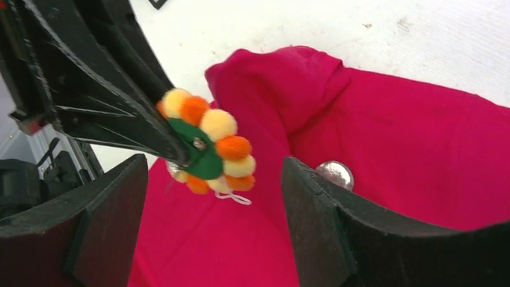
Q: To centre the round mottled metal disc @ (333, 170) in the frame, would a left or right pan of the camera help?
A: Right
Q: Which way should the round mottled metal disc slide to get farther from the centre of the photo, left or right?
A: Right
Q: To push the red cloth @ (437, 148) off the farther of the photo's left and right edges, which side of it do I poke, left or right?
A: Right
